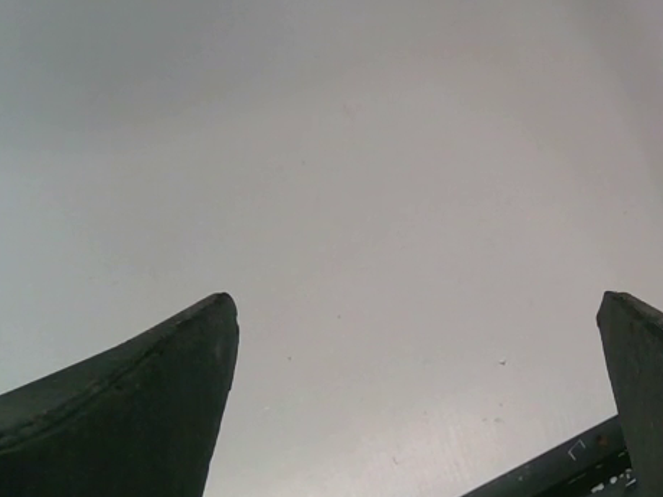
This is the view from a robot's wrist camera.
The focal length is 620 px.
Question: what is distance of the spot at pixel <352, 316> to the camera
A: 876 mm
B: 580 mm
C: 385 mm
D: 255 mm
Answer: C: 385 mm

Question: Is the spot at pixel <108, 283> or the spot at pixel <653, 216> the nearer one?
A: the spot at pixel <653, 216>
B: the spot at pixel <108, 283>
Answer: B: the spot at pixel <108, 283>

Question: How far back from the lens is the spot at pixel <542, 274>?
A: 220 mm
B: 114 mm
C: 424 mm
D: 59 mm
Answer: C: 424 mm

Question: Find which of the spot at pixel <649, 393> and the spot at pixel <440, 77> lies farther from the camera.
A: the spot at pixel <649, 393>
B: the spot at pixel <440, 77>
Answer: B: the spot at pixel <440, 77>

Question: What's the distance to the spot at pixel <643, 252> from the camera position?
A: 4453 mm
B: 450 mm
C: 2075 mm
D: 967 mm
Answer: B: 450 mm

